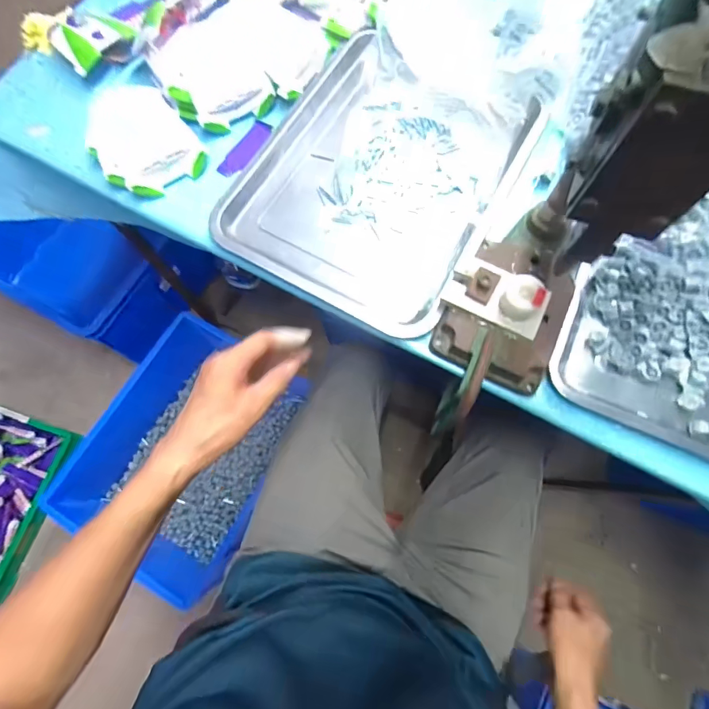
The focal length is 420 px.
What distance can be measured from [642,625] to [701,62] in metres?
1.25

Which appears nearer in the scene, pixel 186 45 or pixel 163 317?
pixel 186 45

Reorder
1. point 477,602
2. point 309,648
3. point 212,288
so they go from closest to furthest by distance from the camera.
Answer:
1. point 309,648
2. point 477,602
3. point 212,288

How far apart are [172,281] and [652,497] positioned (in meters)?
1.31

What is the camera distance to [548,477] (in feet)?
3.45

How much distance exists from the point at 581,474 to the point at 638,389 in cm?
71.0

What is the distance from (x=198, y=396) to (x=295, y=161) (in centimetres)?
32.8

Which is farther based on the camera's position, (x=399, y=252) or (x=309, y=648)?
(x=399, y=252)

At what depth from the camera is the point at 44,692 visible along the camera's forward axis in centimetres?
30.1

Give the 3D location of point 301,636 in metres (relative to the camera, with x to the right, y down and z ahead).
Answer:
(-0.042, 0.225, 0.333)

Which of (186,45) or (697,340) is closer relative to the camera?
(697,340)

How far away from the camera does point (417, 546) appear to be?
54.1cm

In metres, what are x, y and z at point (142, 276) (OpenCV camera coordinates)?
(-0.519, -0.190, 1.021)

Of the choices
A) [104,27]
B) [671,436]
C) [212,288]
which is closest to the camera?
[671,436]

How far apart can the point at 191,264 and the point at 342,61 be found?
2.399 ft

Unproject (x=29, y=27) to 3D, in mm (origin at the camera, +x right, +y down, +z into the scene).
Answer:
(-447, -450, 574)

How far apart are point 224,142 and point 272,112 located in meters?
0.07

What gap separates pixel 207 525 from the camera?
105.8 cm

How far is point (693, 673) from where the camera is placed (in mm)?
1035

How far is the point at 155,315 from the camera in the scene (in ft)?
3.62

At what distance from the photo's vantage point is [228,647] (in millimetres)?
328

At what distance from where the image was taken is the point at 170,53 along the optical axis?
0.51 m

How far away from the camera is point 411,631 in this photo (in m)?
0.39
